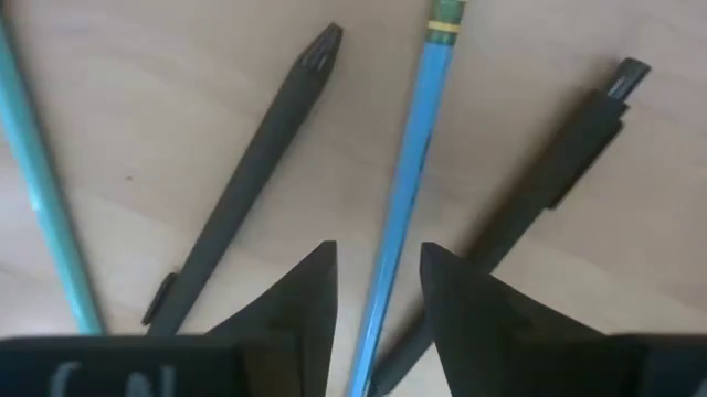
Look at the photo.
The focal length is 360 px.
the black pen @ (310, 72) from gripper fingertips	57mm
